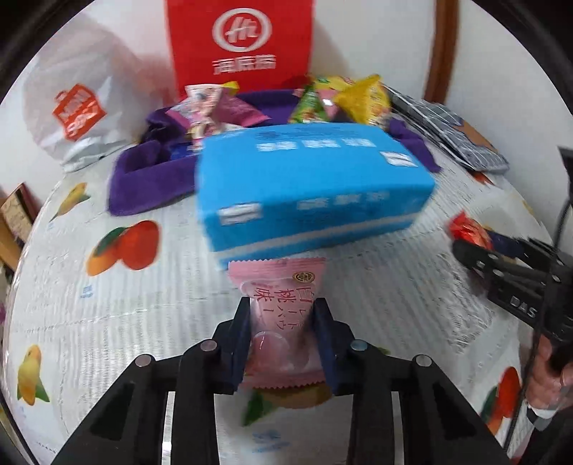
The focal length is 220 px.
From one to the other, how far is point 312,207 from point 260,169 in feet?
0.114

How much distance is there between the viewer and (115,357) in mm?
99

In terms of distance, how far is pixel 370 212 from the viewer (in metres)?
0.129

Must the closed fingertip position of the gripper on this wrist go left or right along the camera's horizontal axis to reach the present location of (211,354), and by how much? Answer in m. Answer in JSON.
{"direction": "left", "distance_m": 0.026}

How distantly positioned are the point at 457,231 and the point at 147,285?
0.252 m

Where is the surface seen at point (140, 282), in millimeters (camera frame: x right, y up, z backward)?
(-103, -25, -134)

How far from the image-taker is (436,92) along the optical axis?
416 millimetres

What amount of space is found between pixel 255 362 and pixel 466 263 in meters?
0.178

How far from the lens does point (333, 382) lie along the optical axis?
0.216 ft

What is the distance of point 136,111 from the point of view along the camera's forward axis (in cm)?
23.8

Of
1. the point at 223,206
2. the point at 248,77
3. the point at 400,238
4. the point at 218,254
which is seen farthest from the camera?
the point at 248,77

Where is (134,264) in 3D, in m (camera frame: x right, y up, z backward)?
(-0.115, -0.012, -0.143)

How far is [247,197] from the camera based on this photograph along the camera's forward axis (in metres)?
0.102

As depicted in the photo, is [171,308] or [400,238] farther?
[400,238]

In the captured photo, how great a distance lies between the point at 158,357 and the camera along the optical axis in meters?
0.104

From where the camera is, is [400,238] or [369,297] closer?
[369,297]

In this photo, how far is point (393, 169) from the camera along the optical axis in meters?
0.121

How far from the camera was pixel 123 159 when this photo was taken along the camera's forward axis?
164 mm

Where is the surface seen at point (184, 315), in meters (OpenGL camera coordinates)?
(-0.061, -0.041, -0.122)

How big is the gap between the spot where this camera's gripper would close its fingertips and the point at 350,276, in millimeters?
49

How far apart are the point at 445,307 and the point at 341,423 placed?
4.24 inches

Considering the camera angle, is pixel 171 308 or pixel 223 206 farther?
pixel 171 308

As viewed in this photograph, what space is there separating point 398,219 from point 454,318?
0.285ft

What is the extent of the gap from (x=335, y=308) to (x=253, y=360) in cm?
6.0

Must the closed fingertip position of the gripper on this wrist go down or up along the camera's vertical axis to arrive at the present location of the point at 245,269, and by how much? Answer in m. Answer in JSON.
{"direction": "up", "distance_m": 0.024}

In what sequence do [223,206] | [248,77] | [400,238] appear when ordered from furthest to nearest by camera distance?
1. [248,77]
2. [400,238]
3. [223,206]

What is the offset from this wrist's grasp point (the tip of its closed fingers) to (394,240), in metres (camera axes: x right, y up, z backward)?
(0.089, 0.041, -0.029)
